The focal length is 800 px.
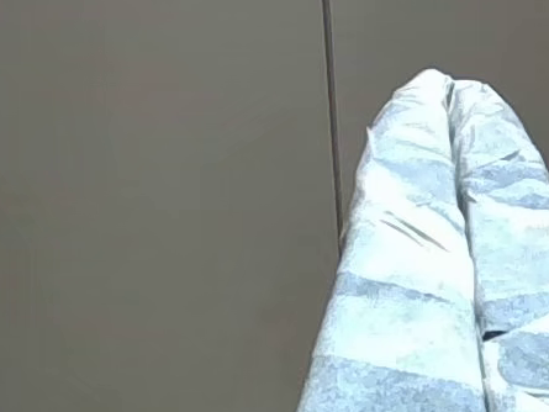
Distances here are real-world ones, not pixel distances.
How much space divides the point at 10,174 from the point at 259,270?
27.8cm

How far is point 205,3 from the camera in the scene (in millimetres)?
666

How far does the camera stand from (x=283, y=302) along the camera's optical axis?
0.954m

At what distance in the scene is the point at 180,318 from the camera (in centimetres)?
98.3

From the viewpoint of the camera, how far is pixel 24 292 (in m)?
0.956

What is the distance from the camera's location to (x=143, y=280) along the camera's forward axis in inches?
36.64

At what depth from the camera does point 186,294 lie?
37.28 inches

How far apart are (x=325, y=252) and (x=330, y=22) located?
0.971 ft

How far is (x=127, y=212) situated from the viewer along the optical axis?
85.1 centimetres

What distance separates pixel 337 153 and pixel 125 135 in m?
0.201

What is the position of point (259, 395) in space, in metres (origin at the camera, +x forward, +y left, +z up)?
(1.095, 0.015, -0.250)

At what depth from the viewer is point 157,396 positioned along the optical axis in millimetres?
1107

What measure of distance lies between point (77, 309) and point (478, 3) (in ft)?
1.918

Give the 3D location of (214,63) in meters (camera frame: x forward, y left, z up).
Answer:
(0.709, 0.051, 0.125)

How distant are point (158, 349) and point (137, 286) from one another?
0.416 ft

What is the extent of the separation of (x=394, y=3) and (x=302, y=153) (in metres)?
0.188

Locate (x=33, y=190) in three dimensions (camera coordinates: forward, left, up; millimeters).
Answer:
(835, 235, 17)

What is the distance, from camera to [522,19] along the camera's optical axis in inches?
25.95
